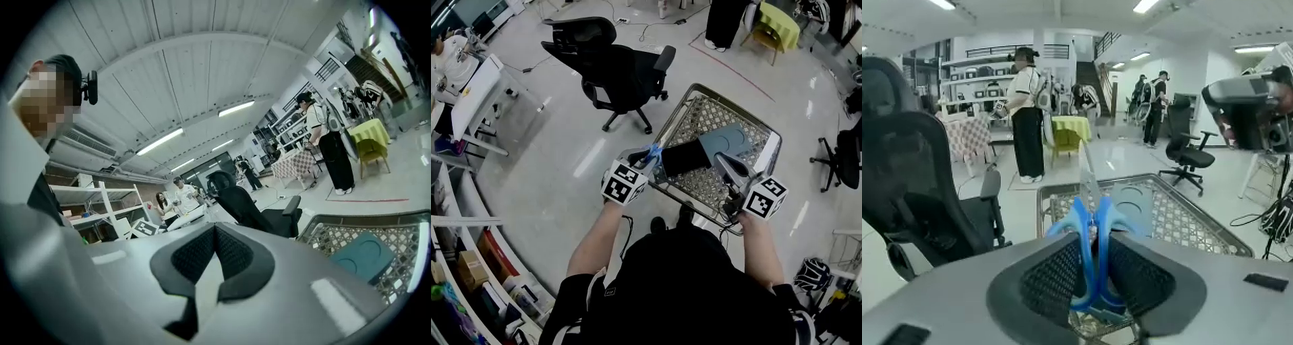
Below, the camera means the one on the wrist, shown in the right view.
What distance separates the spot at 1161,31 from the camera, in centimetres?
Around 263.1 cm
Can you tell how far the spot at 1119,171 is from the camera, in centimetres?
Around 227.5 cm
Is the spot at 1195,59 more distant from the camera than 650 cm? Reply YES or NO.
NO
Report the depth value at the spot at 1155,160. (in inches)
Around 104.2 in
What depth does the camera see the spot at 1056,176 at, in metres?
Around 2.134 m
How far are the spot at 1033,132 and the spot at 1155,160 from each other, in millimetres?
Around 2137 mm
